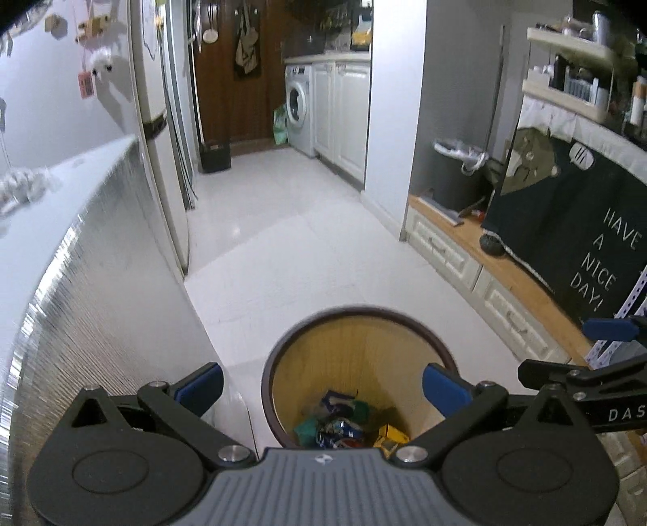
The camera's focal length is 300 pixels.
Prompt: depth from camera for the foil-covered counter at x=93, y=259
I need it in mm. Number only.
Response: 189

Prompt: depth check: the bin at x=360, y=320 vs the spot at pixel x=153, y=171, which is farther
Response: spot at pixel x=153, y=171

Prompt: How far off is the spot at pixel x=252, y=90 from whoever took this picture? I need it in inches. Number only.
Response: 96.2

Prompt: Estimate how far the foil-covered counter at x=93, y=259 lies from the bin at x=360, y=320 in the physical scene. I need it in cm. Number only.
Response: 35.8

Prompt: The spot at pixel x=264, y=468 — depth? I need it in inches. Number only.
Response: 2.1

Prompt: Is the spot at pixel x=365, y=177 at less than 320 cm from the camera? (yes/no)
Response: Yes.

